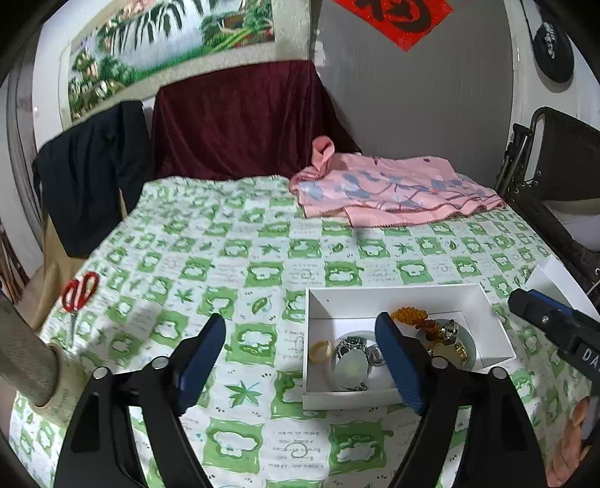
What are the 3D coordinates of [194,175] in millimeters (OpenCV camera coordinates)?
(-274, -203, 519)

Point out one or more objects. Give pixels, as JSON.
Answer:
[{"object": "scissors", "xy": [77, 297]}]

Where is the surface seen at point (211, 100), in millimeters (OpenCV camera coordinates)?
(-210, -363, 421)

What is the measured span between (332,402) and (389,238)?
0.841 ft

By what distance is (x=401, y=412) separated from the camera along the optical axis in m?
0.143

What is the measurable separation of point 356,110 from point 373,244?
1.709 feet

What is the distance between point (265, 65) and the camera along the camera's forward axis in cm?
37.6

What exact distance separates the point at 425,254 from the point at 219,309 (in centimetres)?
28.1

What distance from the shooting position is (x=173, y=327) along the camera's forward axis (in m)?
0.210

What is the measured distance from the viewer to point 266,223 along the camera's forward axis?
0.365 meters

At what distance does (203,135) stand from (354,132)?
454 mm

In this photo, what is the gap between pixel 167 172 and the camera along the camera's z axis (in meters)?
0.521

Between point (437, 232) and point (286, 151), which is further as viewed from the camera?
point (286, 151)

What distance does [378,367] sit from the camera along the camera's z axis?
178 millimetres

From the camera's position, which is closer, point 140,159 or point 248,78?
point 248,78

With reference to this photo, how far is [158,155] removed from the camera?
0.496 m

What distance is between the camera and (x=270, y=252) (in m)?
0.305

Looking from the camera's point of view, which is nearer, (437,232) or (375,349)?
(375,349)
